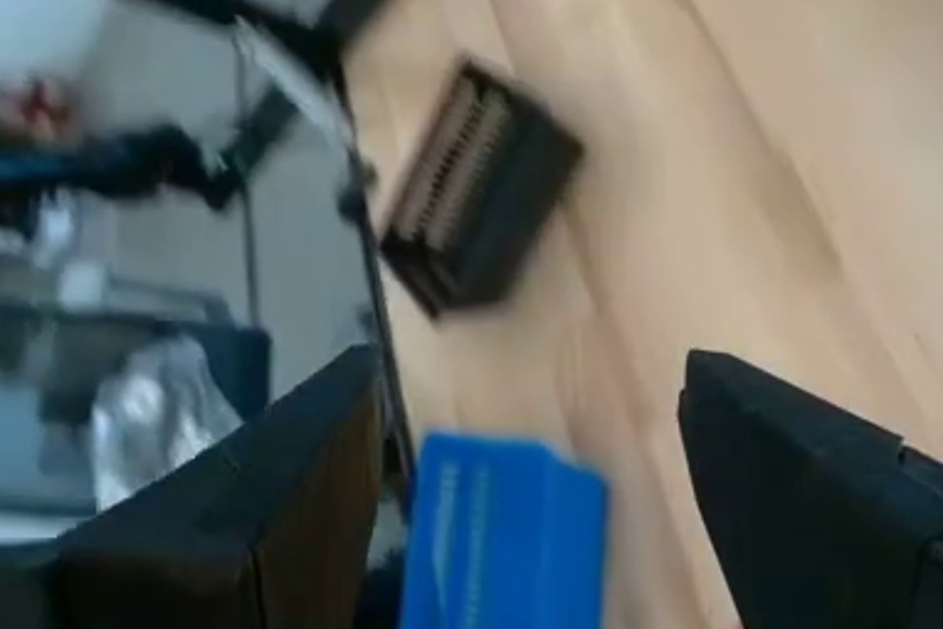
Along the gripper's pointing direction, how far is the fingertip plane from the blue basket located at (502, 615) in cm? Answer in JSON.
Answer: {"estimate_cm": 27.3}
